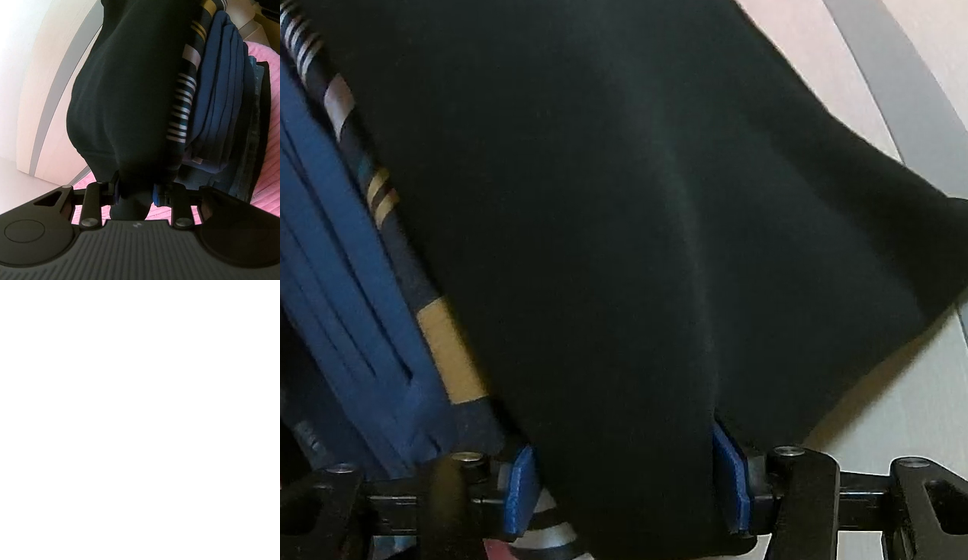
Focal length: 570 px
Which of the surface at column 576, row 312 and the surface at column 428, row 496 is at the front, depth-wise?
The surface at column 428, row 496

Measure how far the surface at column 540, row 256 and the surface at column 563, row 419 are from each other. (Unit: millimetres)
35 mm

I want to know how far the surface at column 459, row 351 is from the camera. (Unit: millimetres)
119 mm

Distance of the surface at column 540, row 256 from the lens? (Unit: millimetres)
111 mm

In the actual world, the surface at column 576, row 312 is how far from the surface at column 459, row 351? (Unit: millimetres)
29 mm

